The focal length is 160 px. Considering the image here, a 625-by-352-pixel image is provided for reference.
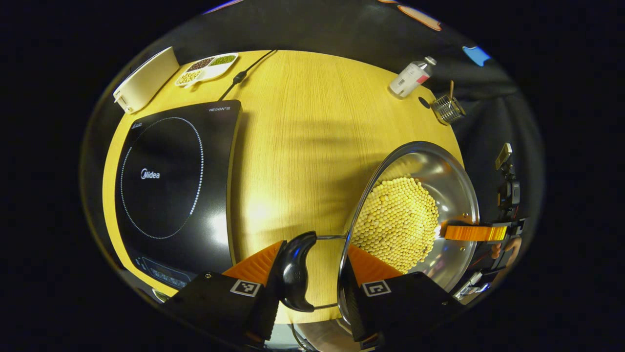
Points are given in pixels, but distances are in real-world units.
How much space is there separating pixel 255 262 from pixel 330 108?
0.933ft

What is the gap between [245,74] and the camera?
22.4 cm

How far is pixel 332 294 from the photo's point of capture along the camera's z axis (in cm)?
18.3

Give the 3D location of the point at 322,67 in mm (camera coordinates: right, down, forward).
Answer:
(24, -317, 292)

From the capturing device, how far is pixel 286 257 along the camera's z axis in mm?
109

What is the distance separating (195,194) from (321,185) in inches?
6.76

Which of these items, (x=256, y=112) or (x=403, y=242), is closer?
(x=403, y=242)

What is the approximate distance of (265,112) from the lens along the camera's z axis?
235 millimetres

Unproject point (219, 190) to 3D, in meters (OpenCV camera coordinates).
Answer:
(-0.107, 0.015, 0.156)

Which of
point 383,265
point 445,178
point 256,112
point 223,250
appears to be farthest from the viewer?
point 256,112

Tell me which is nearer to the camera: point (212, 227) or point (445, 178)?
point (212, 227)

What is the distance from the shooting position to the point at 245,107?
0.231 metres

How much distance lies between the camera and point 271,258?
0.106 meters

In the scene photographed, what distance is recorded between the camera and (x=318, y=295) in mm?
180

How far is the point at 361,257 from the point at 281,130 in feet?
0.726

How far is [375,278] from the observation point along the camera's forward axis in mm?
71

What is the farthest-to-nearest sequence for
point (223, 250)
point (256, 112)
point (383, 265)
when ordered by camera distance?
point (256, 112) > point (223, 250) > point (383, 265)

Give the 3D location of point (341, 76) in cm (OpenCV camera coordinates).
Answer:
(6.6, -28.0, 29.3)

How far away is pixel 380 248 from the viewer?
0.168m

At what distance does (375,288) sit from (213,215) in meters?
0.175

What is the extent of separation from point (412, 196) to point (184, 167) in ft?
1.039

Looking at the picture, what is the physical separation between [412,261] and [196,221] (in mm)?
304
